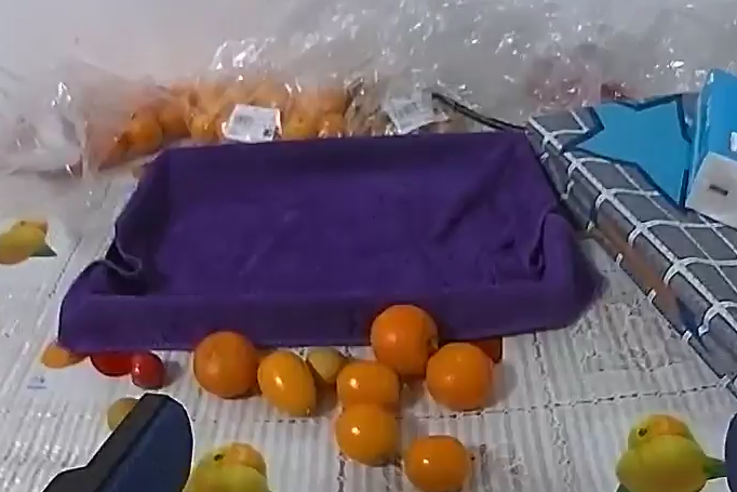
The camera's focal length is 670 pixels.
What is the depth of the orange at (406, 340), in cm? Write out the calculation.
Physical span ~ 3.9 cm
Edge pixels: (373, 323), (432, 353)
Span in pixels = sqrt((432 - 373)**2 + (353 - 323)**2) = 66 px
Depth = focal length * physical span / span in pixels = 670 * 3.9 / 66 = 39.6 cm
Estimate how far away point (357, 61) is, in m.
0.66
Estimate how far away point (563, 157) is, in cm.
52.3
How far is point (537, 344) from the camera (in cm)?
42.5
